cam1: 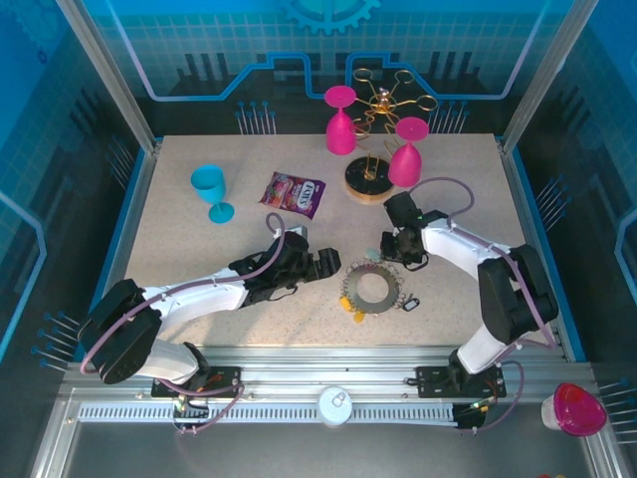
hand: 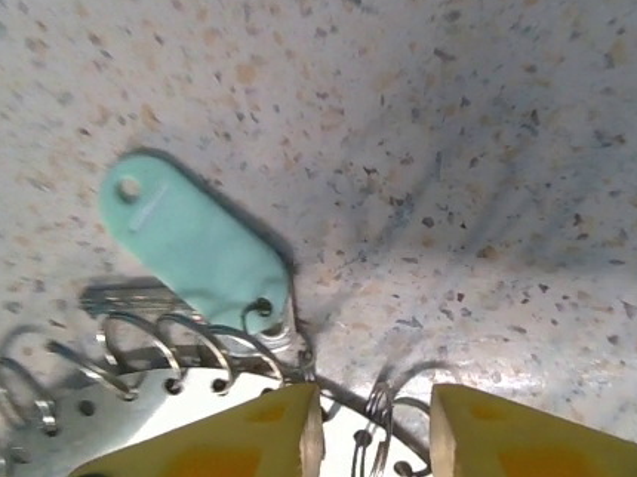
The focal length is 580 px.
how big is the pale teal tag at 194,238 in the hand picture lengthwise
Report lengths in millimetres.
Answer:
Roughly 50 millimetres at its longest.
